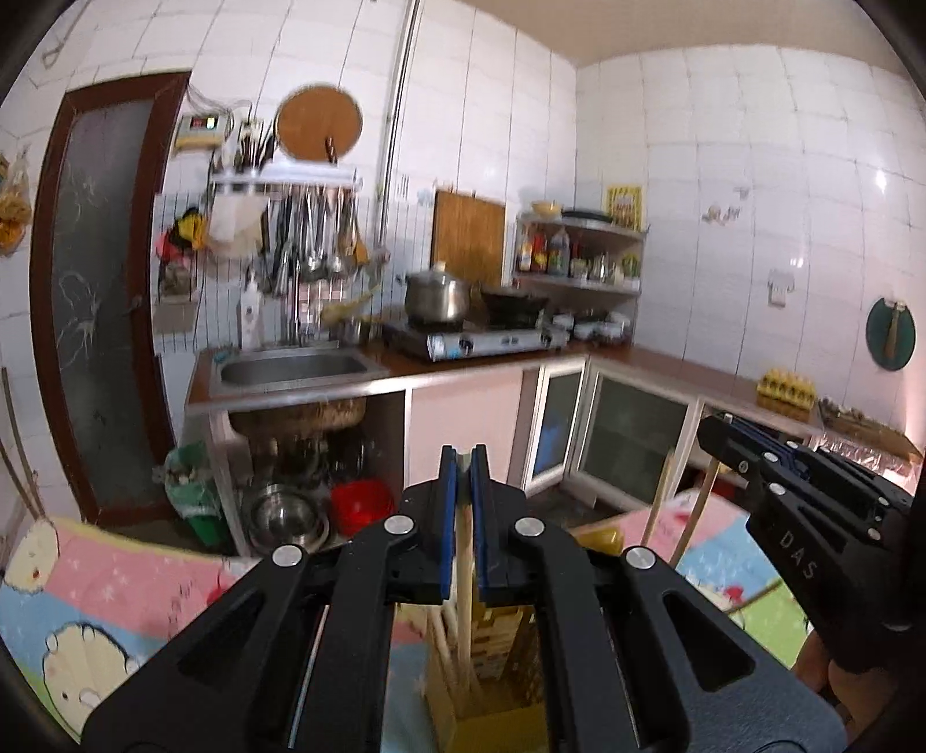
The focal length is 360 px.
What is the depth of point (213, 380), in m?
0.806
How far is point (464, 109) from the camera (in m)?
1.456
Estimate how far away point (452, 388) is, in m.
1.182
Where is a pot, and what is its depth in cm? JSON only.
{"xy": [435, 296], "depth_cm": 121.4}
